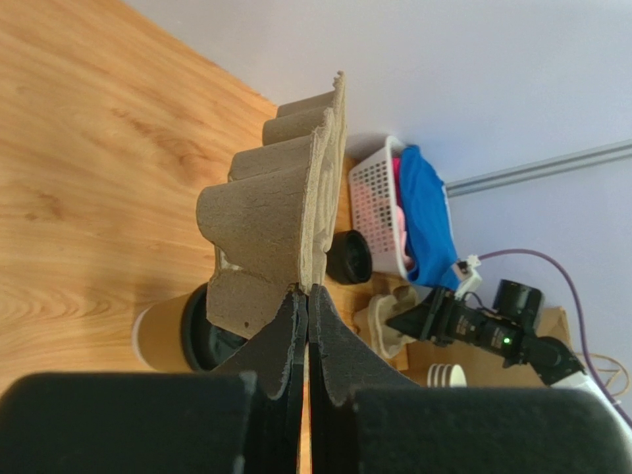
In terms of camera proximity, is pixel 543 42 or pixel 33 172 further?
pixel 543 42

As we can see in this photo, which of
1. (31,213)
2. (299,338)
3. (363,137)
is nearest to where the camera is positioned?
(299,338)

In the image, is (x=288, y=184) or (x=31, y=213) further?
(x=31, y=213)

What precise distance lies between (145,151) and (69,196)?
10.0 cm

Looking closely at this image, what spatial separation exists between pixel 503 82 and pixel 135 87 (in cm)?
51.6

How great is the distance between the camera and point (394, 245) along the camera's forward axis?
715 millimetres

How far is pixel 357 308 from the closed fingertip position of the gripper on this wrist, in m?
0.640

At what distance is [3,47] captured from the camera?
13.41 inches

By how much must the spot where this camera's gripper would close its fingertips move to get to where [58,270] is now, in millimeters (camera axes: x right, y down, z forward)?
(-210, 7, 198)

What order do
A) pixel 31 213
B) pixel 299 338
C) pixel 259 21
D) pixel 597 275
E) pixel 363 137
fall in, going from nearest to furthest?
1. pixel 299 338
2. pixel 31 213
3. pixel 259 21
4. pixel 363 137
5. pixel 597 275

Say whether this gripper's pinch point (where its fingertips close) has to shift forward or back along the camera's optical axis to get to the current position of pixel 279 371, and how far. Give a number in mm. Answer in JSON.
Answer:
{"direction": "back", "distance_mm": 74}

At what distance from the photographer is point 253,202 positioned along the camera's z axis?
15.1cm

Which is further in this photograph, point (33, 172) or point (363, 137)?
point (363, 137)

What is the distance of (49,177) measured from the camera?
1.158 ft

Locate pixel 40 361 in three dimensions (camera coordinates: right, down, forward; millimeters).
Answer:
(-213, 96, 323)

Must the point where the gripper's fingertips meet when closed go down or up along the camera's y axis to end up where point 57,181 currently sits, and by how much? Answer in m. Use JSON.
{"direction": "up", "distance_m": 0.068}

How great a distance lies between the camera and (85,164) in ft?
1.255

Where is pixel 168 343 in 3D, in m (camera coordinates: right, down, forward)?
(-0.122, 0.088, 0.349)

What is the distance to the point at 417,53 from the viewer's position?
1.856 ft

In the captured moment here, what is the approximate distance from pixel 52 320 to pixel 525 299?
0.623 m

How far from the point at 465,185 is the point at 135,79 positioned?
816mm

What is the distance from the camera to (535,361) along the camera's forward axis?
605mm

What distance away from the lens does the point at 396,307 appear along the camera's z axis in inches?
29.81

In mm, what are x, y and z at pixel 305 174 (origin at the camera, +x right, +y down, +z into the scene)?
(-4, -21, 147)

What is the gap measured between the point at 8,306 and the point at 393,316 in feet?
1.745

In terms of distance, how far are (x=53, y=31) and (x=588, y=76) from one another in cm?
69.5

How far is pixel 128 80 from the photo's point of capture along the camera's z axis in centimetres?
43.8
